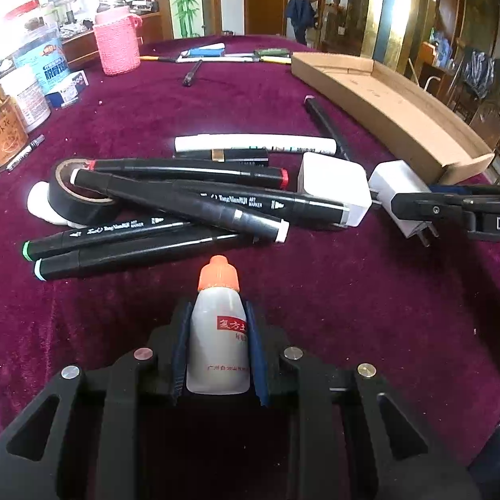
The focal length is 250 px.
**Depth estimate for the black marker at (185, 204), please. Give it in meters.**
0.136 meters

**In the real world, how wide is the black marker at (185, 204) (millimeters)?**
14 millimeters

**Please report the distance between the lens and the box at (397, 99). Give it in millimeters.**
283 millimeters

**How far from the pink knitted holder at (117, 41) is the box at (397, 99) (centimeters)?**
50.8 centimeters

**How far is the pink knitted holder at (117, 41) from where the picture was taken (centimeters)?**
31.4 centimeters

